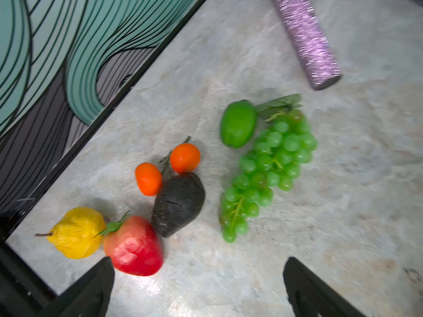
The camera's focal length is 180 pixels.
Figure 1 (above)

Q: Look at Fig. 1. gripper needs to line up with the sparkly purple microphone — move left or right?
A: Right.
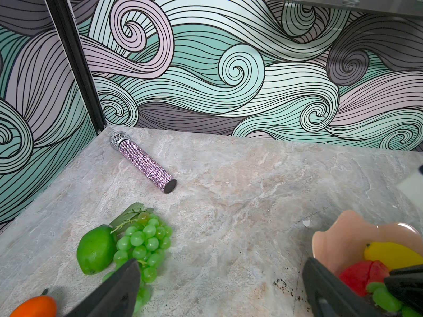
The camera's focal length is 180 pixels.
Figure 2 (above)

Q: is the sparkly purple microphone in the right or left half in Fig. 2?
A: Left.
